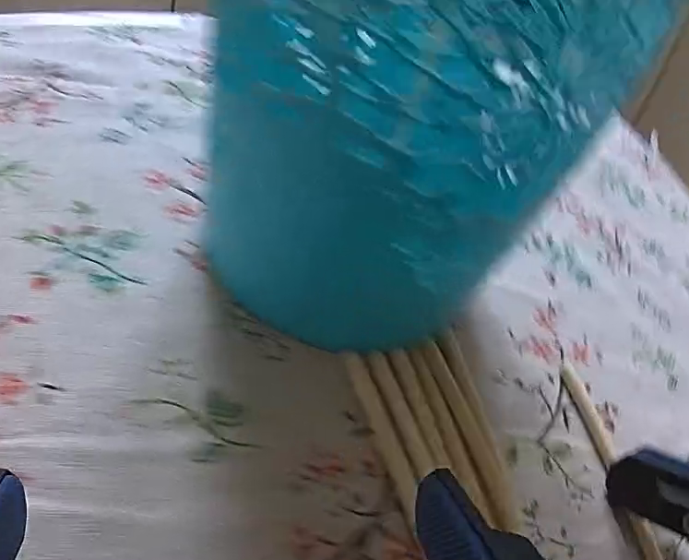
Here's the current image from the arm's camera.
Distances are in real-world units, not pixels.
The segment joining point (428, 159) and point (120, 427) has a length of 4 inches.
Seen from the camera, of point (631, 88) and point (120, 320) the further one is point (120, 320).
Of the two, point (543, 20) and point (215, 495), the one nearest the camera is point (543, 20).
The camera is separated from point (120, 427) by 5 inches.
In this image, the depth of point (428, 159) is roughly 5 inches.
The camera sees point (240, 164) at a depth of 6 inches.
